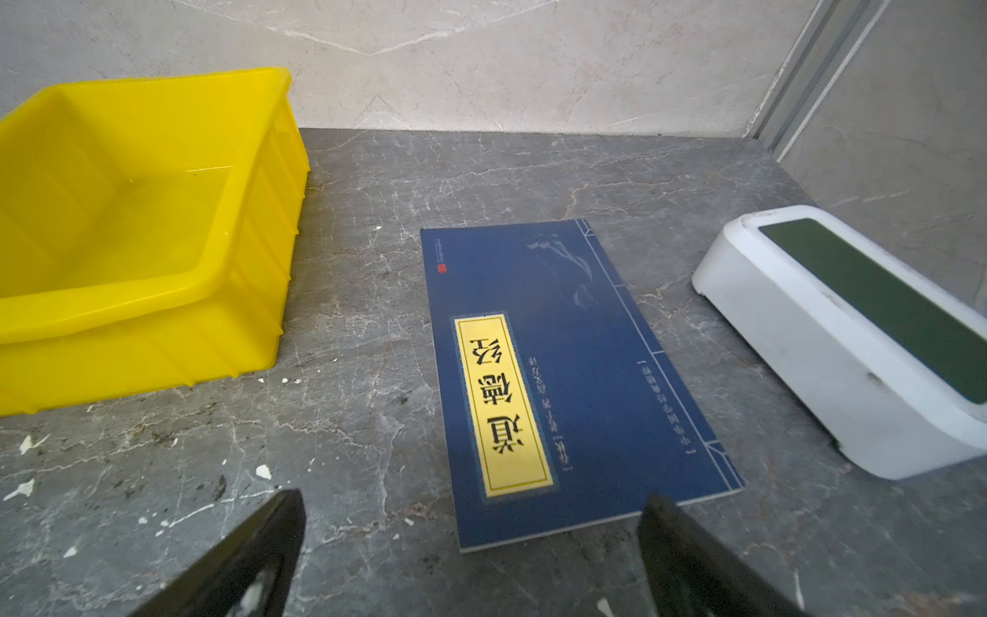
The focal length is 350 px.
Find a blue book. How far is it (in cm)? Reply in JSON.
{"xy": [577, 429], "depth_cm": 17.0}
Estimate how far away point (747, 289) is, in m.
0.20
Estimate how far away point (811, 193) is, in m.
0.34
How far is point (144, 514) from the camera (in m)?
0.16
